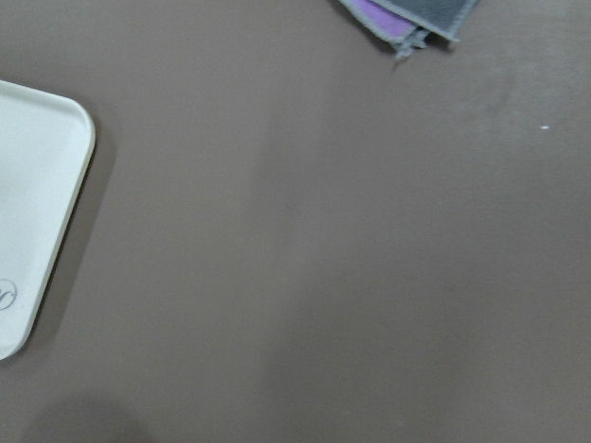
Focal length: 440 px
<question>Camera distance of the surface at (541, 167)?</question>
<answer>about 28.3 centimeters</answer>
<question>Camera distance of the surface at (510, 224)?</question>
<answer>about 28.3 centimeters</answer>
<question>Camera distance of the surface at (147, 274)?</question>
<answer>about 33.7 centimeters</answer>
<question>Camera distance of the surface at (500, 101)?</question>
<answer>about 29.3 centimeters</answer>
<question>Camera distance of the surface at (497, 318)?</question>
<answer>about 27.9 centimeters</answer>
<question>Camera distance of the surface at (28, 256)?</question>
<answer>about 36.0 centimeters</answer>
